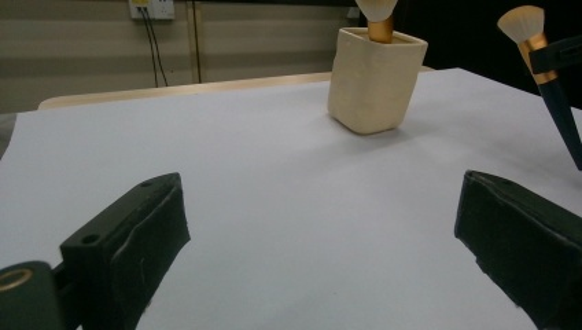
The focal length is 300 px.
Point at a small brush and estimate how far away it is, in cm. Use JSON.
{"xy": [520, 24], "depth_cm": 28.4}
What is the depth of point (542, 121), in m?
0.459
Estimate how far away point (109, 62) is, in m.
1.263
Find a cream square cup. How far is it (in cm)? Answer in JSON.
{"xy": [376, 68], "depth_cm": 31.4}
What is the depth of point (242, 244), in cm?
21.1
